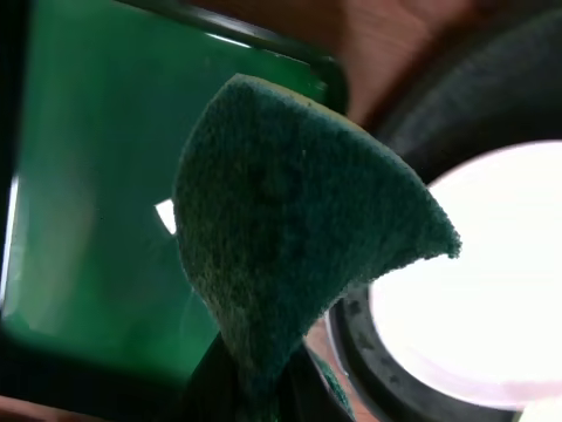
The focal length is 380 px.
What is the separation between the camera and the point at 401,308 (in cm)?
26.9

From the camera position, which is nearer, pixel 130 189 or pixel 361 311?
pixel 130 189

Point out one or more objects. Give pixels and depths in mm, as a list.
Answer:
- white plate (513, 270): 264 mm
- green sponge (288, 235): 72 mm

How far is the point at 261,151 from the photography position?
7.4cm

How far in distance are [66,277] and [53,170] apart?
7.6 centimetres

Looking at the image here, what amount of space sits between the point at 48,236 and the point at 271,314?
0.763 ft

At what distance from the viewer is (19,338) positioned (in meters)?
0.268

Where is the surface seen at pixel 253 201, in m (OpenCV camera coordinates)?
(-0.005, -0.002, 0.073)

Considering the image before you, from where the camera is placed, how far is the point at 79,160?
9.06 inches

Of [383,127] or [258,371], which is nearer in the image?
[258,371]

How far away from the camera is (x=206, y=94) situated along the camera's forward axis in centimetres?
22.1

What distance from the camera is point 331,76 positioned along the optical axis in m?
0.224

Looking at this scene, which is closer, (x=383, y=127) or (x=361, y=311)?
(x=383, y=127)

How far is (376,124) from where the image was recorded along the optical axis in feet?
0.772

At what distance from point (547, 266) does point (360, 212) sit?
25.2cm

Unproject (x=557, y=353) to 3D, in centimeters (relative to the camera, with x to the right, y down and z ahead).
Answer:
(20.1, 10.4, 28.7)

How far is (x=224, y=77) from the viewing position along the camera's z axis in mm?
219

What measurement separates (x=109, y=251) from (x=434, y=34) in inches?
9.55
